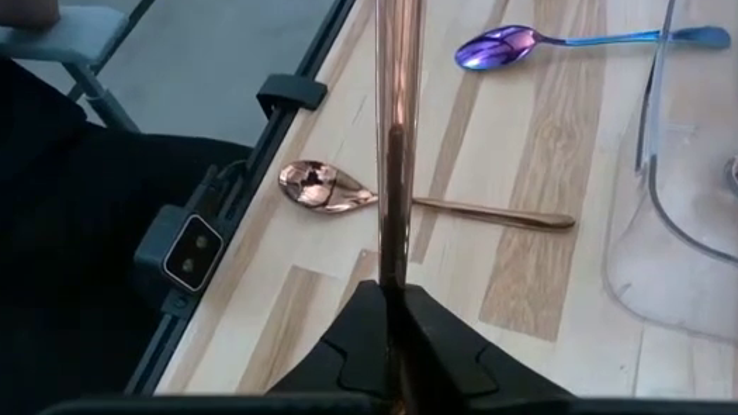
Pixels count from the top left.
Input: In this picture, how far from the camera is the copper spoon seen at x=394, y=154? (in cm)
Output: about 10.2 cm
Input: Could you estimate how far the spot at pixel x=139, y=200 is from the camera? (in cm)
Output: about 59.9 cm
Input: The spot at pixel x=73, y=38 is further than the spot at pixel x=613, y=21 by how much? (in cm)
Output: about 25.0 cm
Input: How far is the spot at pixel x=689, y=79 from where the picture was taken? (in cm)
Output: about 34.8 cm
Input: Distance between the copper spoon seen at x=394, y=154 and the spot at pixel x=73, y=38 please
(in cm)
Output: about 72.6 cm
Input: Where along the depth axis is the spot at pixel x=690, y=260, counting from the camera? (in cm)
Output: about 28.1 cm
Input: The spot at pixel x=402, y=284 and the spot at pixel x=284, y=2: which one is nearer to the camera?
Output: the spot at pixel x=402, y=284
